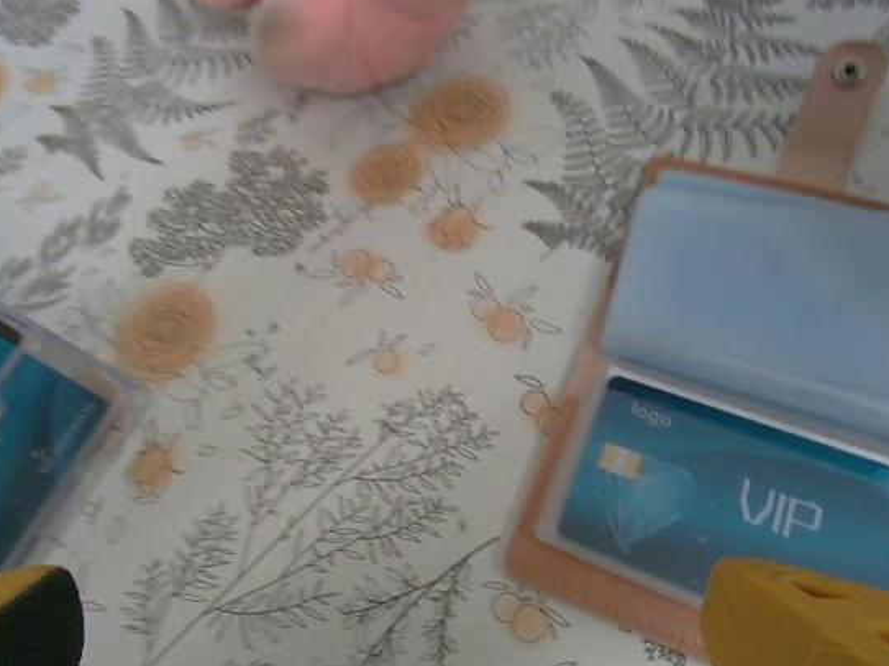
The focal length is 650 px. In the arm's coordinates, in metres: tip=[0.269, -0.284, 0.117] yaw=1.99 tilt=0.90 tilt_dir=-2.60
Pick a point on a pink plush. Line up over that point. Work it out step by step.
Pink plush: pixel (335, 18)
Spot straight below the gripper: (449, 630)
Gap right in the picture ≈ -0.024 m
Gap up in the picture ≈ 0.199 m
Picture right, in the arm's axes = (cos(yaw), sin(yaw)) = (cos(1.99), sin(1.99)) = (-0.407, 0.913)
Picture up, in the arm's axes = (-sin(yaw), cos(yaw)) = (-0.913, -0.407)
Move = gap right × picture right + gap up × picture up = -0.024 × (-0.407, 0.913) + 0.199 × (-0.913, -0.407) = (-0.172, -0.103) m
Target = tip + move = (0.269, -0.284) + (-0.172, -0.103) = (0.097, -0.387) m
Length of the move = √((-0.172)² + (-0.103)²) = 0.200 m
Lined up before the move (within 0.02 m)? 0.200 ≥ 0.02, so no
